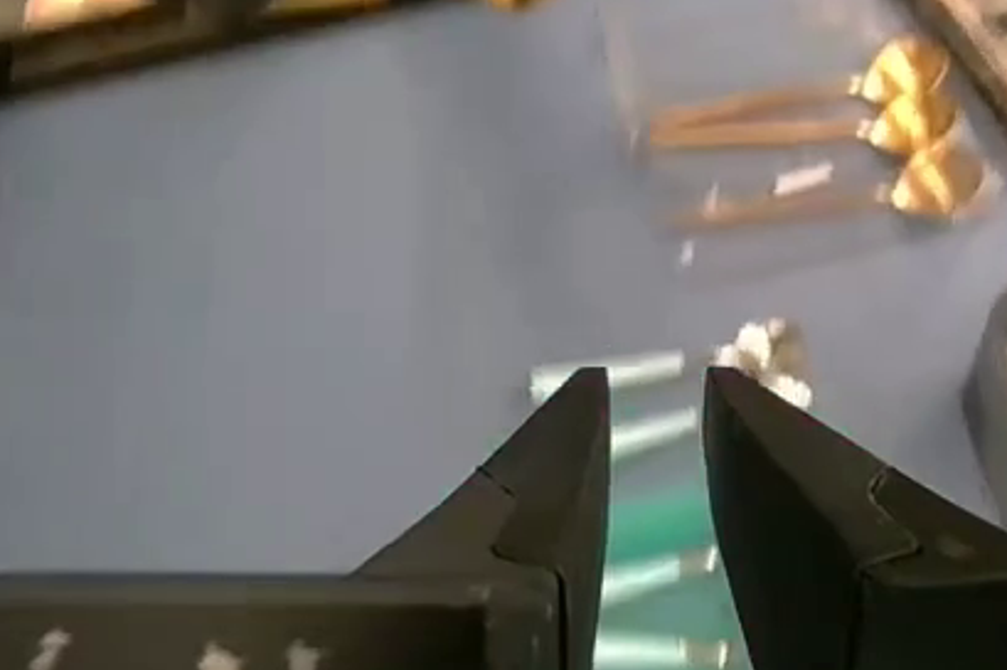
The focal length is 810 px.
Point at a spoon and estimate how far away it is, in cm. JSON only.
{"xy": [909, 67], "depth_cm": 55.4}
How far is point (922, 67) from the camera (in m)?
0.55
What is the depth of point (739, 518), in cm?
9.0
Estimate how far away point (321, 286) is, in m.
0.52
